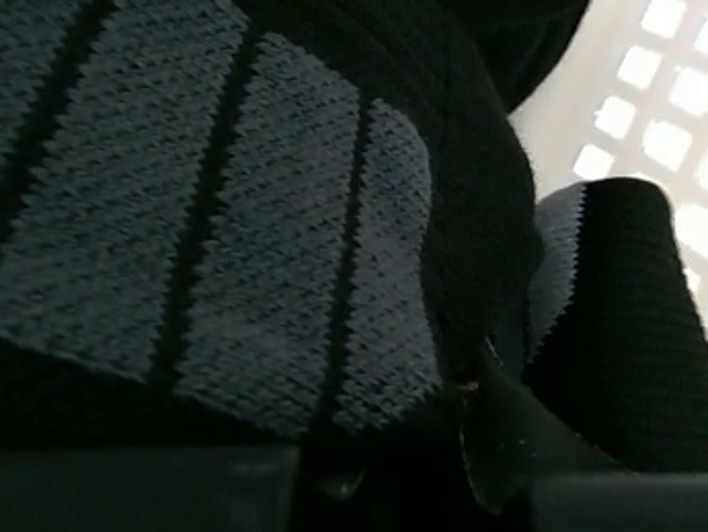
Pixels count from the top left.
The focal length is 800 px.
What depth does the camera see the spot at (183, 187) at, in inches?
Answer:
2.9 in
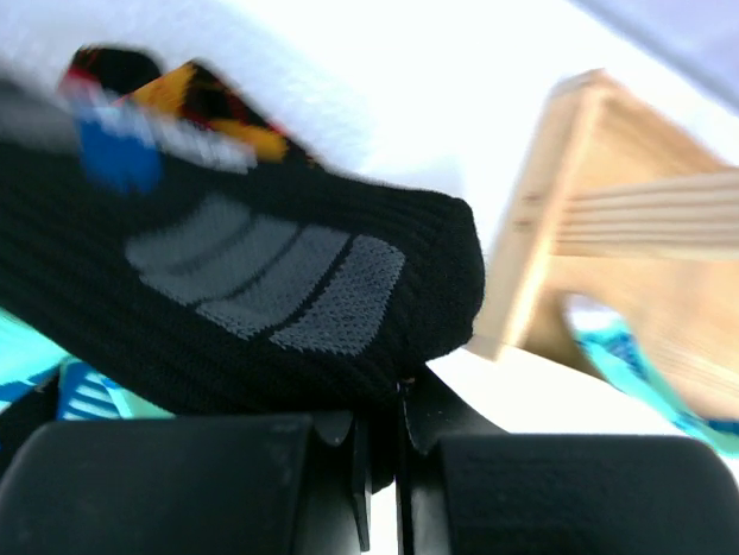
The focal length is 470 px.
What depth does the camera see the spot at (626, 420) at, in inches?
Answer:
17.4 in
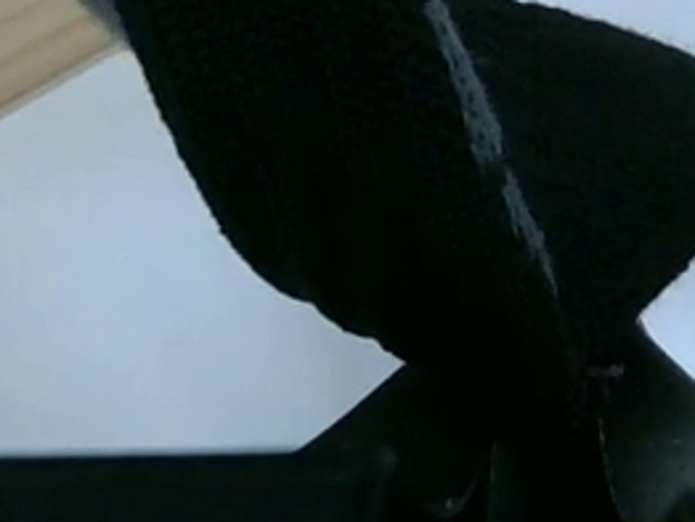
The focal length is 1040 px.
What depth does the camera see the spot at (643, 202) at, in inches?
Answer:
4.2 in
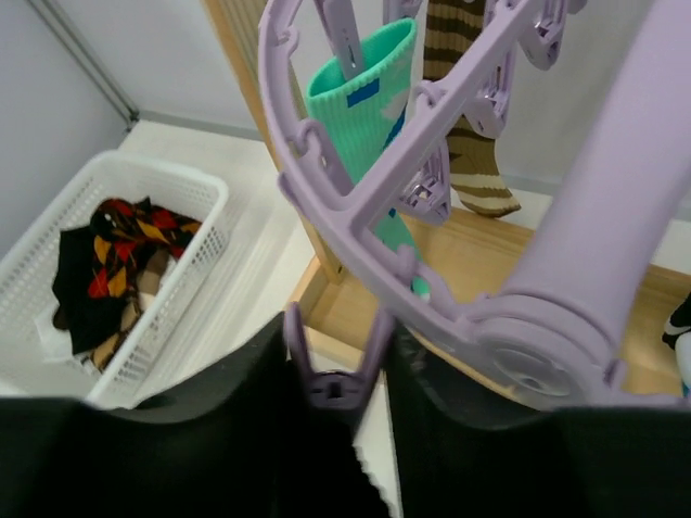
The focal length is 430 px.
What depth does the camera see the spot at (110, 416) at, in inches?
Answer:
1.6 in
